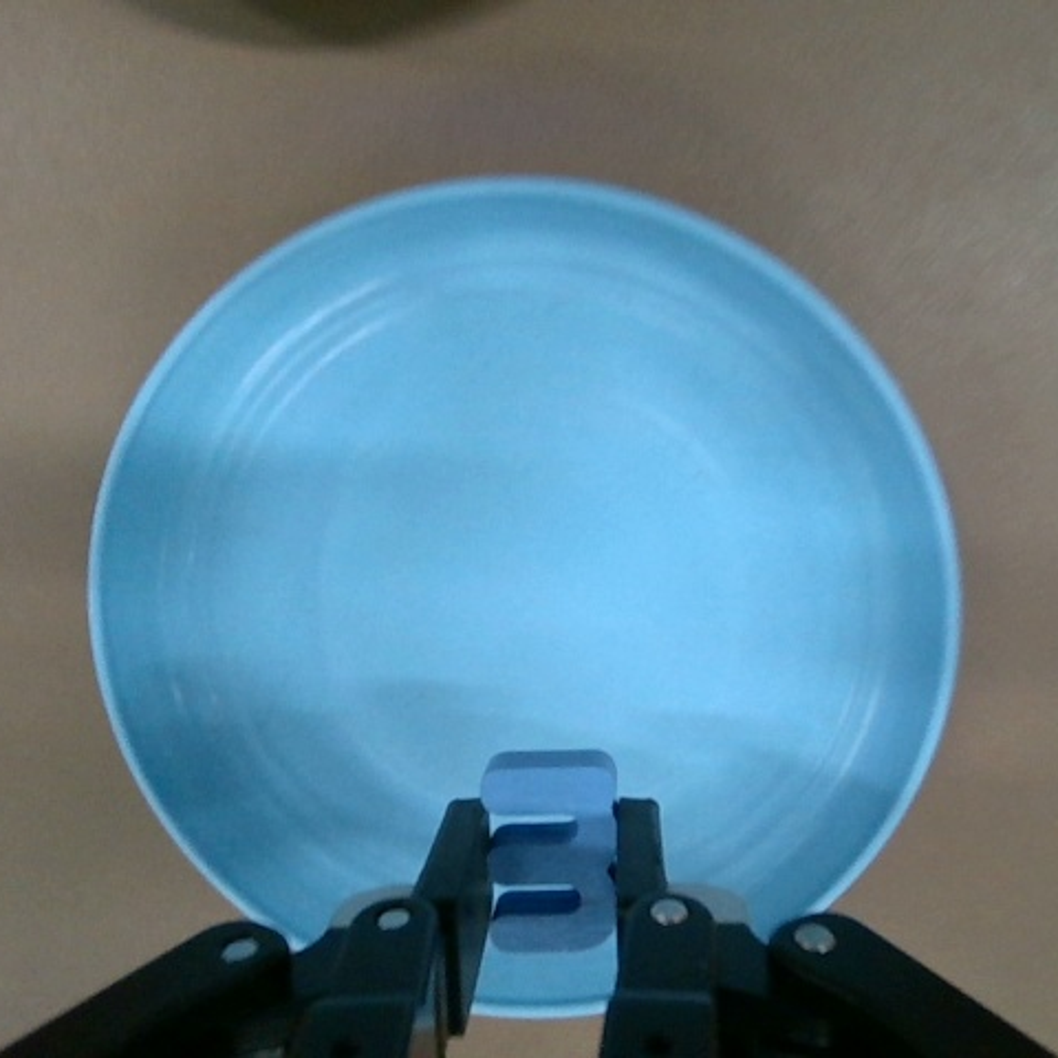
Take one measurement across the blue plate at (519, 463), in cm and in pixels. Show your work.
Physical size ≈ 19.8 cm
Edge pixels: (92, 569), (953, 545)
Size in the image = √((953 - 92)² + (569 - 545)²) = 861 px
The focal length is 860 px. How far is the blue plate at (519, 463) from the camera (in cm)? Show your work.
Depth = focal length · physical size / size in the image = 860 · 19.8 / 861 = 19.8 cm
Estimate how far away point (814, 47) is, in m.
0.198
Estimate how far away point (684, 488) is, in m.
0.207
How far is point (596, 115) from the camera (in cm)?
20.2
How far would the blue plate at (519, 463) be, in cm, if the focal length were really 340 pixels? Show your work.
Depth = focal length · physical size / size in the image = 340 · 19.8 / 861 = 7.8 cm
